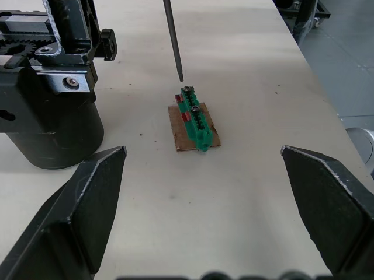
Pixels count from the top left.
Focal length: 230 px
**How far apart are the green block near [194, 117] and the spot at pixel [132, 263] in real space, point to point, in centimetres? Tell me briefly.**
roughly 8.4 centimetres

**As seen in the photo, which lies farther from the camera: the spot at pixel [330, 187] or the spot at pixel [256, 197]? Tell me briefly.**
The spot at pixel [256, 197], I'd say.

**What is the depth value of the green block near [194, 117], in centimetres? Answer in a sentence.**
It's 14.0 centimetres away.

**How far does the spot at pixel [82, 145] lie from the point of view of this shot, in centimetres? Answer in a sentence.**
That's 12.8 centimetres.

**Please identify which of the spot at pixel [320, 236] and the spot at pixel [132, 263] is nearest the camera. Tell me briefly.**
The spot at pixel [320, 236].

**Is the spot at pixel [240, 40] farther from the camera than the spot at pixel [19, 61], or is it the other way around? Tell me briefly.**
The spot at pixel [240, 40].

